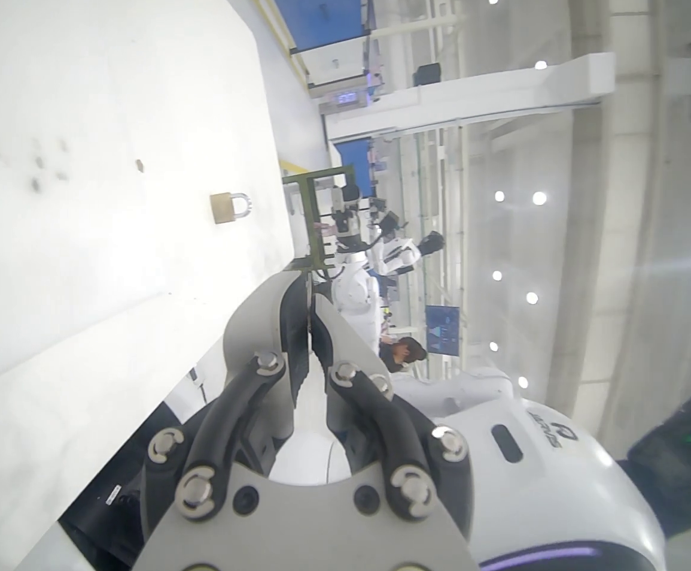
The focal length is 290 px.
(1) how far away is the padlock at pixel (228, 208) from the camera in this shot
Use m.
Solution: Approximately 0.431 m.
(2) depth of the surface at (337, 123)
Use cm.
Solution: Its depth is about 459.4 cm.
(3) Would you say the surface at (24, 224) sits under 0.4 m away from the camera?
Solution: Yes.
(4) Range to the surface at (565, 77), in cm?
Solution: Around 316.4 cm.
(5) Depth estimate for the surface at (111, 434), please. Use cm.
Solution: The surface at (111, 434) sits about 21.8 cm away.
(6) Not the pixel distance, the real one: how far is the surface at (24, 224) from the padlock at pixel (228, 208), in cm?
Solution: Just about 28.0 cm.
